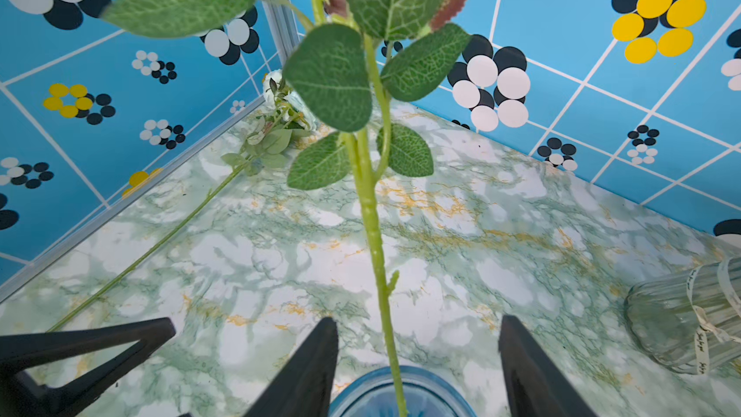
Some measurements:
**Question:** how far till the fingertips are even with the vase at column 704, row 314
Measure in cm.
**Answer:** 14.6 cm.

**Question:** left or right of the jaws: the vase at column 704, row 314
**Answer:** Right.

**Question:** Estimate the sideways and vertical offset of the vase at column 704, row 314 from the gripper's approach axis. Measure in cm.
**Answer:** Right: 30.2 cm and down: 17.7 cm.

